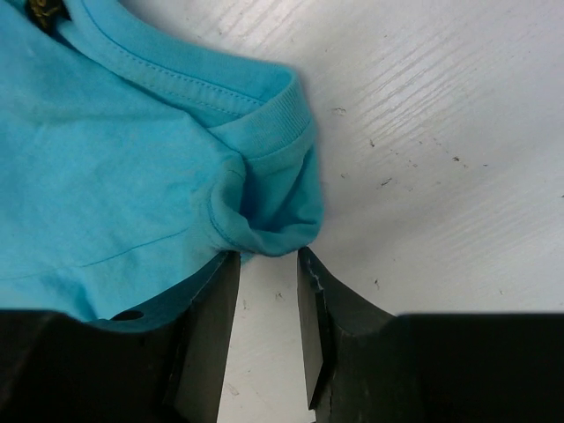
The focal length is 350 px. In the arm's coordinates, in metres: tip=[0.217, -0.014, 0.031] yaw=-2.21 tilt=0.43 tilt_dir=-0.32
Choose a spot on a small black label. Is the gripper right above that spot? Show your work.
Small black label: pixel (46, 15)
Going straight down, the gripper lands at: (268, 253)
Error right in the picture: about -0.081 m
Error up in the picture: about 0.091 m
Picture right, in the arm's axes = (cos(yaw), sin(yaw)) = (cos(-2.21), sin(-2.21)) = (-0.597, -0.803)
Picture up, in the arm's axes = (-sin(yaw), cos(yaw)) = (0.803, -0.597)
Move = error right * picture right + error up * picture up = -0.081 * (-0.597, -0.803) + 0.091 * (0.803, -0.597) = (0.121, 0.011) m
Goal = tip + move = (0.217, -0.014) + (0.121, 0.011) = (0.338, -0.003) m
Length of the move = sqrt(0.121^2 + 0.011^2) = 0.121 m
Lined up (within 0.02 m)? 0.121 >= 0.02, so no
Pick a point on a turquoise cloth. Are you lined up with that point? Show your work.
Turquoise cloth: pixel (157, 153)
Going straight down, the gripper lands at: (268, 253)
Error right in the picture: about -0.050 m
Error up in the picture: about 0.039 m
Picture right, in the arm's axes = (cos(yaw), sin(yaw)) = (cos(-2.21), sin(-2.21)) = (-0.597, -0.803)
Picture up, in the arm's axes = (-sin(yaw), cos(yaw)) = (0.803, -0.597)
Move = error right * picture right + error up * picture up = -0.050 * (-0.597, -0.803) + 0.039 * (0.803, -0.597) = (0.061, 0.017) m
Goal = tip + move = (0.217, -0.014) + (0.061, 0.017) = (0.278, 0.003) m
Length of the move = sqrt(0.061^2 + 0.017^2) = 0.063 m
Lined up (within 0.02 m)? 0.063 >= 0.02, so no
